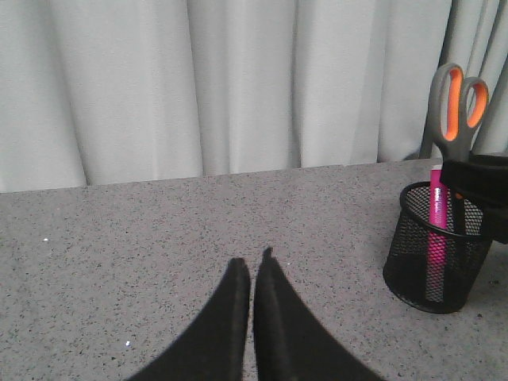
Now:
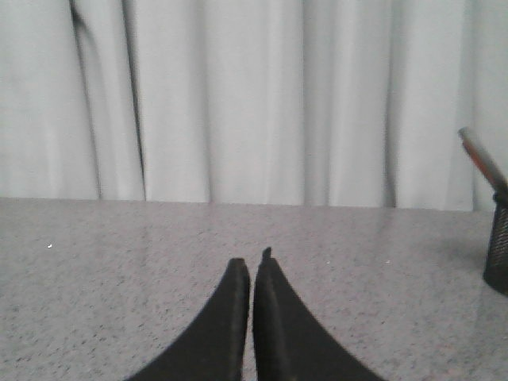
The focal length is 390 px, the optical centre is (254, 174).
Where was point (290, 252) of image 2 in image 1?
[182, 266]
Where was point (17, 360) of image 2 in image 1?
out of view
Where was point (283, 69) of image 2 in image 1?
[157, 21]
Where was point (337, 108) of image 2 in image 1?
[232, 65]
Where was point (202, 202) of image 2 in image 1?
[76, 186]
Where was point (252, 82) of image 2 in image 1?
[118, 33]
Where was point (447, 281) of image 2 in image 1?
[349, 286]
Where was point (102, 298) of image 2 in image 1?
out of view
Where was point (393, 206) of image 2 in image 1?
[299, 166]
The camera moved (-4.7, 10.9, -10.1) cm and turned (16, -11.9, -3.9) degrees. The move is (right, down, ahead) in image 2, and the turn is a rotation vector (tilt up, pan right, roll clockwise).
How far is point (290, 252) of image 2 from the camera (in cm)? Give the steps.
Match in image 1: (182, 266)
Lens distortion: small
Without the rotation = (182, 266) rotated by (-16, 11.9, 3.9) degrees = (250, 387)
Disparity in y = 387 - 252 = 135 px
Pixels from centre = 387 - 174 = 213 px
Depth = (focal length * move down - pixels from centre * move ahead) / disparity = (390 * 10.9 - 213 * (-10.1)) / 135 = (4251 - (-2151.3)) / 135 = 6402.3 / 135 = 47.4 cm
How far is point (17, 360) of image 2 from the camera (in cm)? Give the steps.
Match in image 1: out of view, so can't triangulate
Depth by eye: about 29.3 cm
